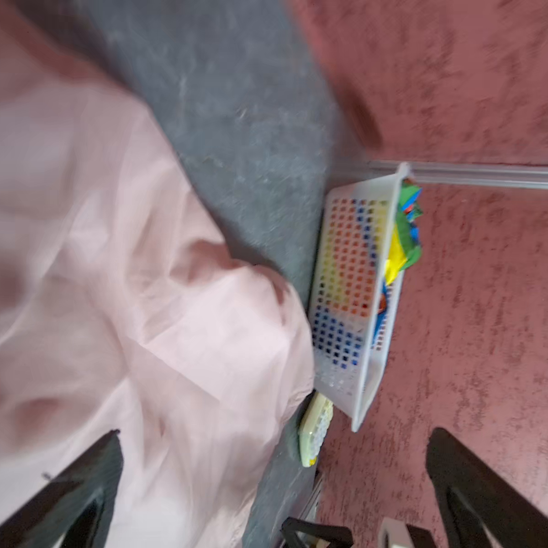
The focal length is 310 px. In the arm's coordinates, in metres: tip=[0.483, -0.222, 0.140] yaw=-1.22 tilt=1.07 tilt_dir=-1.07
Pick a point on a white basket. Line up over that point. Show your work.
White basket: pixel (361, 204)
Where the gripper would land: (44, 339)
Error right in the image: about 0.361 m
Error up in the image: about 0.022 m
Image right, in the arm's axes = (cos(yaw), sin(yaw)) = (cos(-1.22), sin(-1.22)) = (0.344, -0.939)
Image up, in the arm's axes = (-sin(yaw), cos(yaw)) = (0.939, 0.344)
Move = error right * image right + error up * image up = 0.361 * (0.344, -0.939) + 0.022 * (0.939, 0.344) = (0.145, -0.331) m
Goal = tip + move = (0.483, -0.222) + (0.145, -0.331) = (0.628, -0.553) m
Length of the move = sqrt(0.145^2 + (-0.331)^2) = 0.361 m
Lined up already (within 0.02 m)? 0.361 >= 0.02, so no
